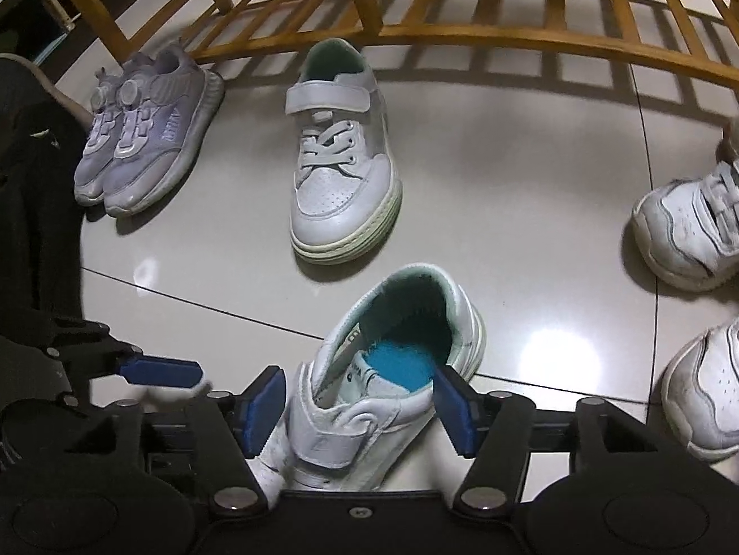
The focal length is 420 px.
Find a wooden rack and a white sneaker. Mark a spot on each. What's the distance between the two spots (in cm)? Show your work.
Wooden rack: at (226, 22), depth ≈ 46.1 cm
White sneaker: at (346, 201), depth ≈ 26.6 cm
Difference in the image plane ≈ 32.8 cm
Depth difference = 46.1 − 26.6 = 19.5 cm
Distance = √(difference in the image plane² + depth difference²) = √(32.8² + 19.5²) = 38.2 cm
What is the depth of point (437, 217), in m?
0.283
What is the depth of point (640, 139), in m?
0.265
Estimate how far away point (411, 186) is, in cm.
30.1
